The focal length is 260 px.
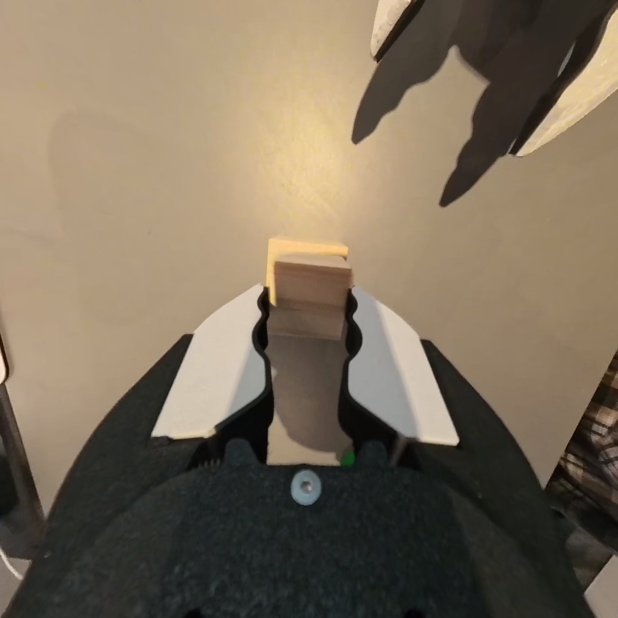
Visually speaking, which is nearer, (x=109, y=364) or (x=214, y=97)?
(x=214, y=97)

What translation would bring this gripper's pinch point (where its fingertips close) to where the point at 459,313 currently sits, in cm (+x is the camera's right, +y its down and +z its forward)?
(13.3, 1.4, 8.4)

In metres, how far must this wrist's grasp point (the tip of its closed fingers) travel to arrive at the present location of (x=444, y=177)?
0.145

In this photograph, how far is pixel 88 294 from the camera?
23.0 centimetres

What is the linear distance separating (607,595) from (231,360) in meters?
2.645

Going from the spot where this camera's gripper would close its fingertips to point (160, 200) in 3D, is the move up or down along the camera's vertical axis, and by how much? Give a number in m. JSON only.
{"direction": "up", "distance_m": 0.076}

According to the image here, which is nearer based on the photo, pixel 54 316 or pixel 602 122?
pixel 602 122

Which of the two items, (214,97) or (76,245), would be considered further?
(76,245)

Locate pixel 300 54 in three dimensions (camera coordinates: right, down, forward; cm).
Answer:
(-0.6, -17.1, 17.4)

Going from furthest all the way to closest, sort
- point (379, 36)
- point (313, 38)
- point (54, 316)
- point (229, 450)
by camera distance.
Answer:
1. point (54, 316)
2. point (313, 38)
3. point (379, 36)
4. point (229, 450)

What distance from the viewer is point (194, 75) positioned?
0.588 feet

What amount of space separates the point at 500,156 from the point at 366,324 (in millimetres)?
190

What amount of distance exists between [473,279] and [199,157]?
23.9cm

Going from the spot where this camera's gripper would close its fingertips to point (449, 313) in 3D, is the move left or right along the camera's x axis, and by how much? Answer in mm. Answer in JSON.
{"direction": "right", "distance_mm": 124}

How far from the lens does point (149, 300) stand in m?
0.231

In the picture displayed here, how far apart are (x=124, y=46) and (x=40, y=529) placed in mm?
526

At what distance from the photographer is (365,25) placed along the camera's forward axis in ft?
0.554

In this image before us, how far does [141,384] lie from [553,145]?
0.940ft

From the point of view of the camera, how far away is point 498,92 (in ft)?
0.584

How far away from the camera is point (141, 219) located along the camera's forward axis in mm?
209

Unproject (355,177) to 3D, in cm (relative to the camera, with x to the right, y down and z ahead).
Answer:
(3.6, -10.0, 19.7)

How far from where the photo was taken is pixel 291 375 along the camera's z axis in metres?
0.251

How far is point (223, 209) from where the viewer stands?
8.11 inches

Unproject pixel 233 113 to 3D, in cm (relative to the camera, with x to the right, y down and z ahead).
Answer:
(-5.4, -14.0, 18.6)

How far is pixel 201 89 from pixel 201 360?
20.2 centimetres

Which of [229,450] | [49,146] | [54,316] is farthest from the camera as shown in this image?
[54,316]

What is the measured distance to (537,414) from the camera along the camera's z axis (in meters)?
0.258
